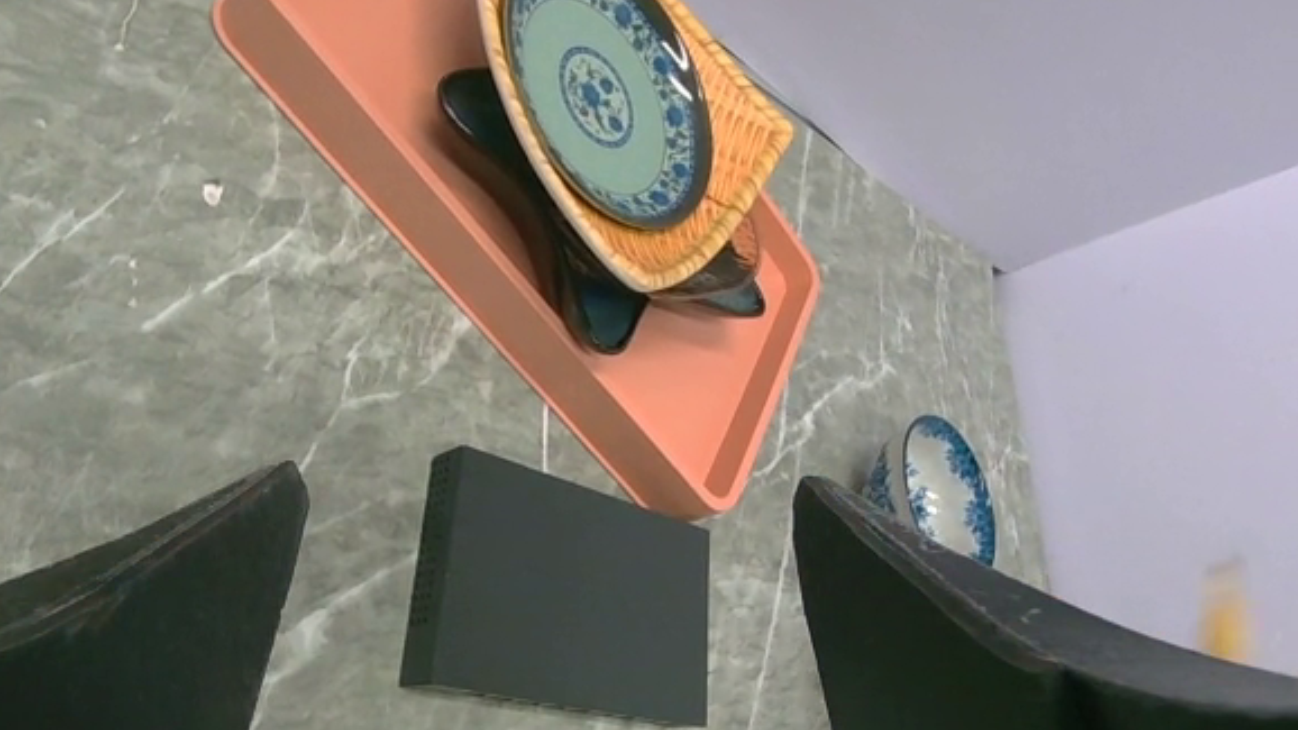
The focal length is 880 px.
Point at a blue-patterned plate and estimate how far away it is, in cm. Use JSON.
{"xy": [598, 59], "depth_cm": 45.6}
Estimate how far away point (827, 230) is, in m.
0.705
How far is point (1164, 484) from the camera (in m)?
0.796
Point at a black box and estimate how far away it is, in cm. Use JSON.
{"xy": [560, 594], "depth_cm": 39.2}
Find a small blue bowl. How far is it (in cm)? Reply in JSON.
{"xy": [928, 481], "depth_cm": 64.4}
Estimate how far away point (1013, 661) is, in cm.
7.3
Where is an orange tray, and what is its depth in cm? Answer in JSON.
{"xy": [353, 14], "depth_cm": 41.9}
